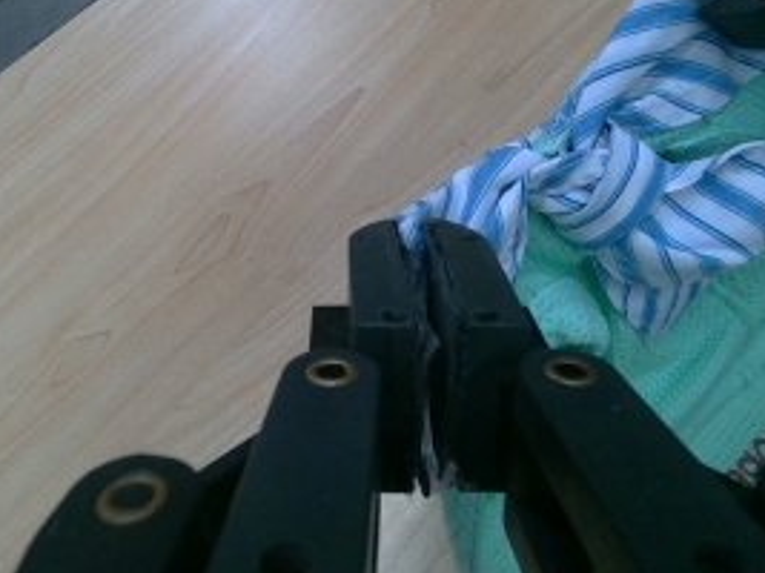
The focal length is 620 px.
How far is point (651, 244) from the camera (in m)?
0.114
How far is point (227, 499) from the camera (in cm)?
6.5
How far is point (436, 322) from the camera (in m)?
0.089
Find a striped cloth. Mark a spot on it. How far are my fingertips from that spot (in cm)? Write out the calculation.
Where the fingertips would meet: pixel (400, 279), depth: about 11.4 cm
Striped cloth: pixel (669, 222), depth: about 11.5 cm
Ahead = object depth - fingertip depth = 11.5 - 11.4 = 0.1 cm
Right of the fingertips: about 5.0 cm
Down from the fingertips: about -1.0 cm
Total distance = sqrt(ahead^2 + right^2 + down^2) = sqrt(0.1^2 + 5.0^2 + (-1.0)^2) = 5.1 cm
